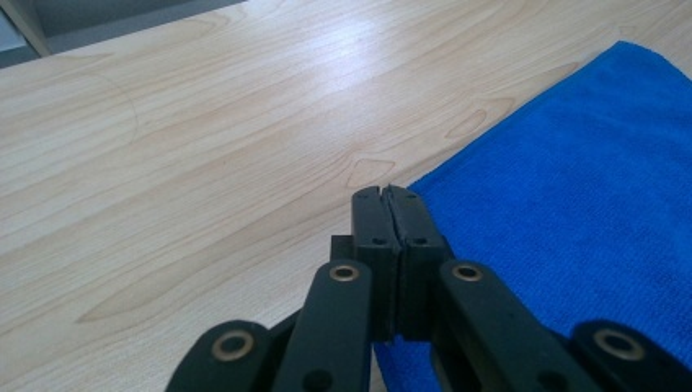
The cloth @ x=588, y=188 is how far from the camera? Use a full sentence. Looking through the camera, the cloth @ x=588, y=188 is about 187 mm away.
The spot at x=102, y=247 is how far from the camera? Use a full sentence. Looking through the camera, the spot at x=102, y=247 is about 156 mm away.
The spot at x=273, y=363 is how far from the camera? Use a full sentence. Looking through the camera, the spot at x=273, y=363 is about 60 mm away.
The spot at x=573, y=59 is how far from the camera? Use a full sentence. Looking through the camera, the spot at x=573, y=59 is about 255 mm away.
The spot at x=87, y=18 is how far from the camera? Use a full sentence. Looking through the camera, the spot at x=87, y=18 is about 1215 mm away.
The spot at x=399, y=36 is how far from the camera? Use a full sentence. Looking through the camera, the spot at x=399, y=36 is about 258 mm away.
